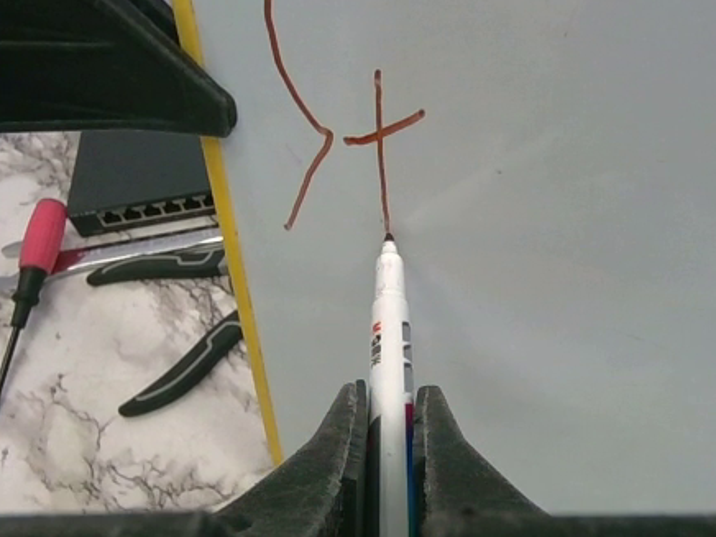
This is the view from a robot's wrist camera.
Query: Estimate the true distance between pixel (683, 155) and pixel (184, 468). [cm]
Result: Roughly 31.3 centimeters in a straight line.
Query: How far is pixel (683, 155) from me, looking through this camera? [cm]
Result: Its depth is about 15.6 centimeters.
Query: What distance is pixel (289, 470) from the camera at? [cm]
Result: Roughly 9.5 centimeters from the viewpoint.
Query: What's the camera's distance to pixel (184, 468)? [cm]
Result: Roughly 36.9 centimeters.
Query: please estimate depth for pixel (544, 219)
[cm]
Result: 18.1 centimeters from the camera.
